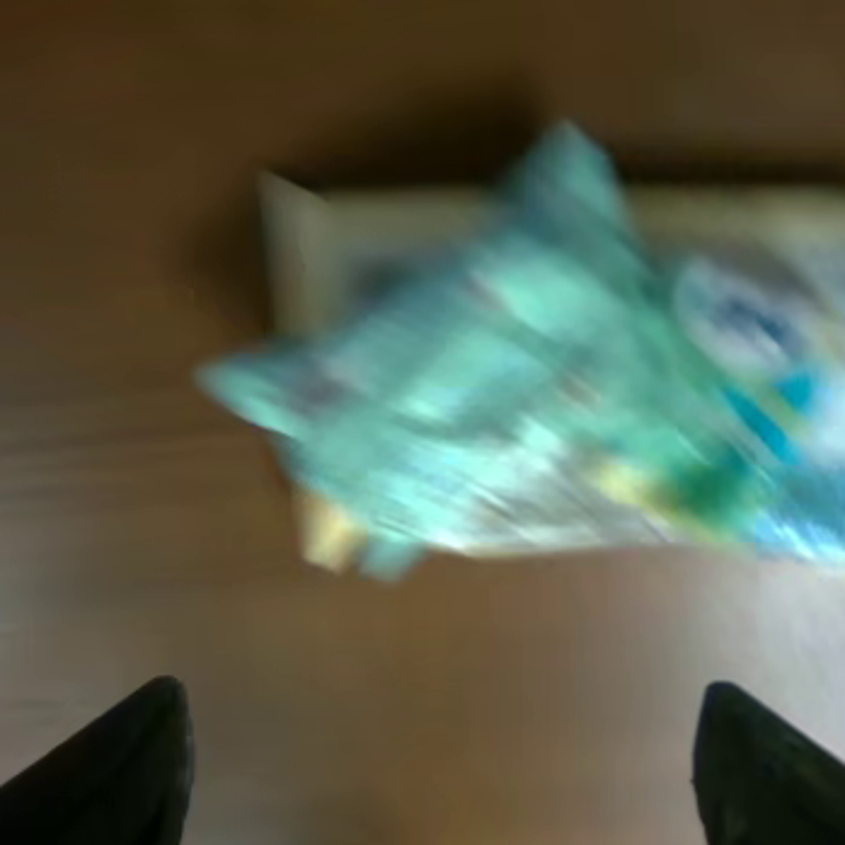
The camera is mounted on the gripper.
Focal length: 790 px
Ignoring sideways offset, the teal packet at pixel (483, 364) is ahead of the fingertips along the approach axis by 13.9 cm.
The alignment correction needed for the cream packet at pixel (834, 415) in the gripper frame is 12.5 cm to the right and 2.7 cm down.
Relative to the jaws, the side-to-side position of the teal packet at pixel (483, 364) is 1.2 cm to the right.
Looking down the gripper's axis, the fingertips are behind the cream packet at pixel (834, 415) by 15.9 cm.
